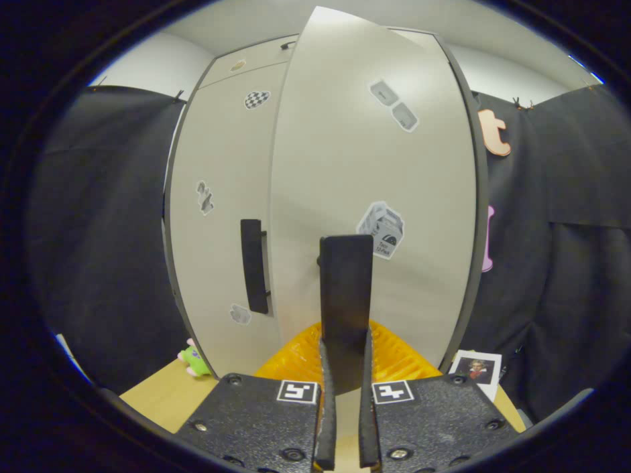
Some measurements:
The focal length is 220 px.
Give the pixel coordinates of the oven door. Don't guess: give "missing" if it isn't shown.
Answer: missing
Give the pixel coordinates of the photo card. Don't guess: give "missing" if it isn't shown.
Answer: (477,370)
